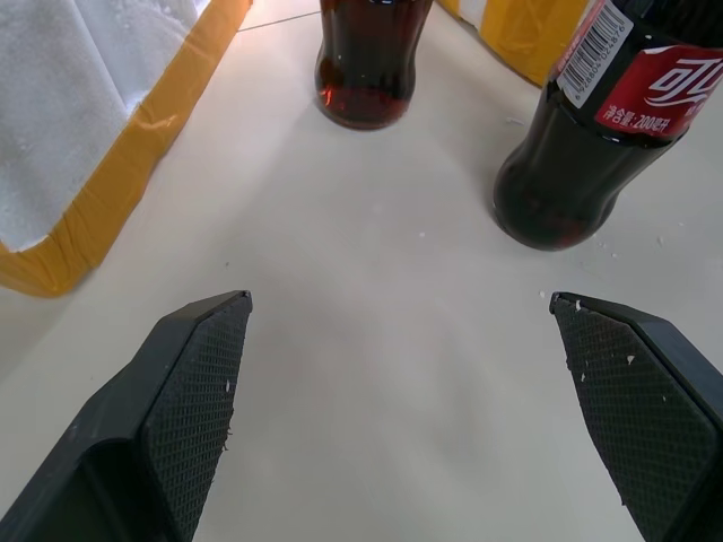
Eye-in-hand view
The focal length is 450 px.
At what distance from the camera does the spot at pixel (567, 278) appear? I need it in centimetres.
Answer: That's 21.0 cm.
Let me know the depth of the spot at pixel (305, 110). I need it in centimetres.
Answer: 24.9 cm from the camera.
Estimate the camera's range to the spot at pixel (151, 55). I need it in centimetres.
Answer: Depth: 20.2 cm.
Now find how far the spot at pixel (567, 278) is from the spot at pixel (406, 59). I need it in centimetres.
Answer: Around 13.5 cm, point to point.
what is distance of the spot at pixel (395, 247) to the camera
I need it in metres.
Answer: Depth: 0.209 m.
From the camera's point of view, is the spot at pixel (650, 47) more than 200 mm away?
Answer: No.
